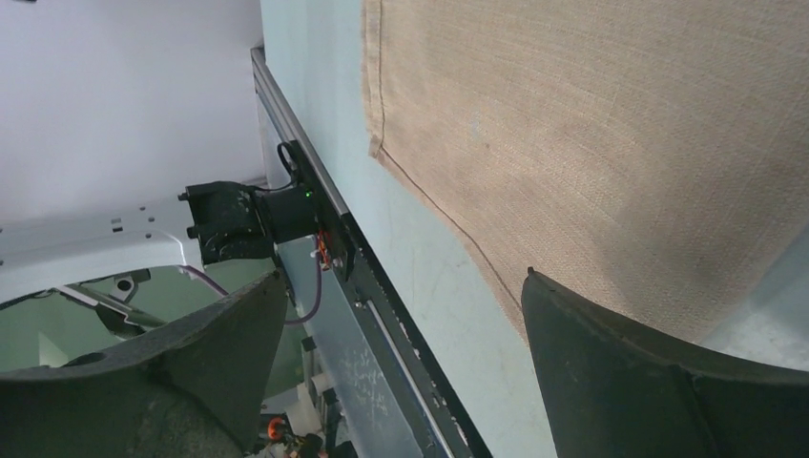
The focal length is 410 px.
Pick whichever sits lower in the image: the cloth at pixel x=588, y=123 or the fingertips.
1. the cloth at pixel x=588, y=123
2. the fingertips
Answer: 2
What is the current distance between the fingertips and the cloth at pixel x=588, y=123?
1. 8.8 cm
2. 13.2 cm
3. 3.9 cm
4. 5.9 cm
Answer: 1
